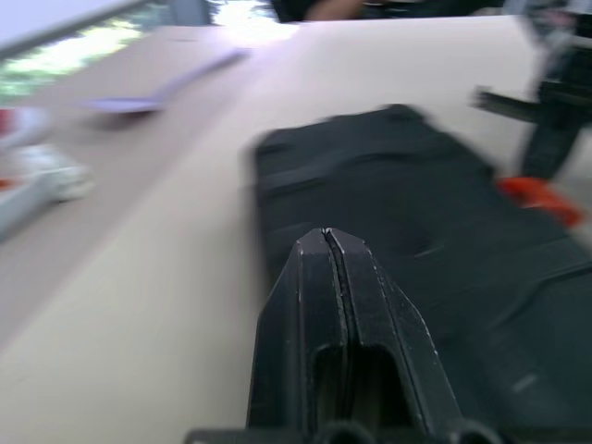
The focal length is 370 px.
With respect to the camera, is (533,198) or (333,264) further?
(533,198)

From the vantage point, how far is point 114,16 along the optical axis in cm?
87.8

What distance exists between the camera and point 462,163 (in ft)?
0.740

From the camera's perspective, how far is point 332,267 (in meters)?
0.071

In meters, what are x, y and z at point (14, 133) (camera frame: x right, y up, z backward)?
(-0.299, 0.097, -0.384)

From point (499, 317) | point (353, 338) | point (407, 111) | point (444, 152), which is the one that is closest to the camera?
point (353, 338)

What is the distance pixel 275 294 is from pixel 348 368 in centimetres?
2.0

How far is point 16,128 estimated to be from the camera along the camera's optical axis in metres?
0.391

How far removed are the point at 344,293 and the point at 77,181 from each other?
335 millimetres

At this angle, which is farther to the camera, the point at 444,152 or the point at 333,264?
the point at 444,152

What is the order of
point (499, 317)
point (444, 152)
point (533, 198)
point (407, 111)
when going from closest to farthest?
point (499, 317) < point (533, 198) < point (444, 152) < point (407, 111)

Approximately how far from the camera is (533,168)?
0.839 ft

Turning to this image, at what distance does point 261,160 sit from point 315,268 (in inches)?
7.16

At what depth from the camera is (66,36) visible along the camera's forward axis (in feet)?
2.541

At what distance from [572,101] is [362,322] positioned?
252 mm

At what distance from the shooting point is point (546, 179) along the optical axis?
0.823 feet

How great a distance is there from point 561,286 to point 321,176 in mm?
128

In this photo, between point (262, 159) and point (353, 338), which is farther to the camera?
point (262, 159)

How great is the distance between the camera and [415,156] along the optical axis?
0.757 feet

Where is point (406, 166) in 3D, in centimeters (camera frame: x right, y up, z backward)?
(6.8, 3.6, -22.2)

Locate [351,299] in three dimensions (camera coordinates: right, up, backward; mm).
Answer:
(10, -13, -65)

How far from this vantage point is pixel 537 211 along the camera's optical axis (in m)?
0.183
